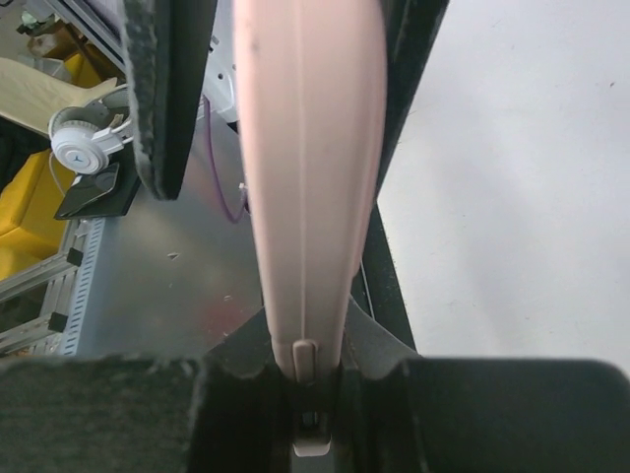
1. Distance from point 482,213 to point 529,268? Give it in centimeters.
approx 7.4 centimetres
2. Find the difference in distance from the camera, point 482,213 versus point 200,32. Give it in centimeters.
Point 482,213 sits 33.6 centimetres further back.
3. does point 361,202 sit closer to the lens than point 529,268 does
Yes
